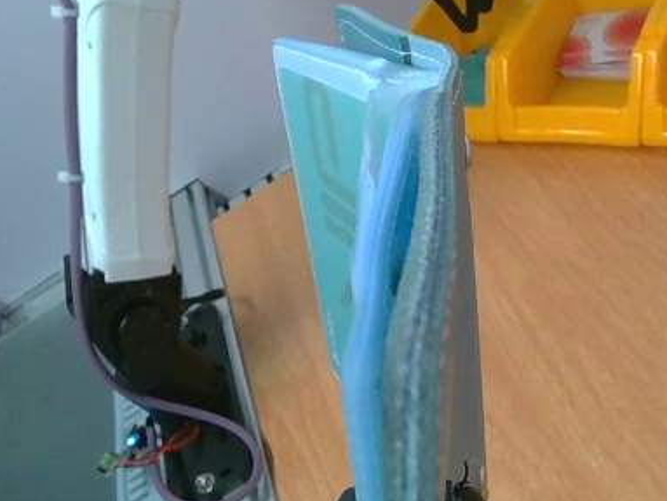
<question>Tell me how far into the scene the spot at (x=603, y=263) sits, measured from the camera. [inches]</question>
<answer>It's 18.3 inches away.</answer>
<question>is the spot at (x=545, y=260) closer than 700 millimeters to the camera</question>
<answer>Yep.</answer>
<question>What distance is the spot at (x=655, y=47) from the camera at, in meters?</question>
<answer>Its depth is about 0.461 meters.</answer>
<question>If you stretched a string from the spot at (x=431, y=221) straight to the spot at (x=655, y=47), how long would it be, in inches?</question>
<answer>Best guess: 17.8 inches.</answer>
